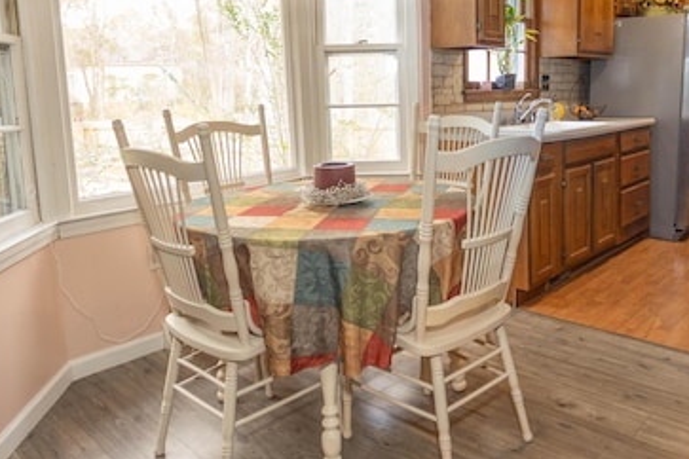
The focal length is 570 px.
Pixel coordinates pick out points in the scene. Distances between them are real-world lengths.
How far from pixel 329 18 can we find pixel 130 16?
1.05 metres

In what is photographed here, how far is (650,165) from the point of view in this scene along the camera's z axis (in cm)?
410

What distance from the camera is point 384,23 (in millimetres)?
3209

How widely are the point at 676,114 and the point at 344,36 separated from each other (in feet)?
8.45

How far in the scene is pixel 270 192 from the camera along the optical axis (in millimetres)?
2262

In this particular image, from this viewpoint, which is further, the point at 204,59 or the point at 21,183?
the point at 204,59

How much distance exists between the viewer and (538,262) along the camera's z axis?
3081 millimetres

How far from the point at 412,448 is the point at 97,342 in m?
1.48

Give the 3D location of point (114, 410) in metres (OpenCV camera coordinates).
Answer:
(-0.85, 0.67, 2.33)

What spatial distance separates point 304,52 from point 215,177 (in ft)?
6.19

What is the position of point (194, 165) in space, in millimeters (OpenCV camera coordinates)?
(-378, -169, 1503)

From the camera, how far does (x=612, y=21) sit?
4.25 m

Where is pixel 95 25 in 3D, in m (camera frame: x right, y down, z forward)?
(-1.08, -0.91, 2.56)

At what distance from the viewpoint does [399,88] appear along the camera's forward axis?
3262mm

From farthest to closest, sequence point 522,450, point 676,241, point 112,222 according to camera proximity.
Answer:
point 676,241
point 112,222
point 522,450

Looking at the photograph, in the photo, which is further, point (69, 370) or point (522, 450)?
point (69, 370)

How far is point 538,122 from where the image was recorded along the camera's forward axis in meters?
1.74

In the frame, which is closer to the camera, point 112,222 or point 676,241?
point 112,222

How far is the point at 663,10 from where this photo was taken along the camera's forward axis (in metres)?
4.28

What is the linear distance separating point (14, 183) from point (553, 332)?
7.92ft

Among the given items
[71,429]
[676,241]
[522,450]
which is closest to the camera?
[522,450]

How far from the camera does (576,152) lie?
10.5 ft

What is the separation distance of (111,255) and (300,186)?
941mm
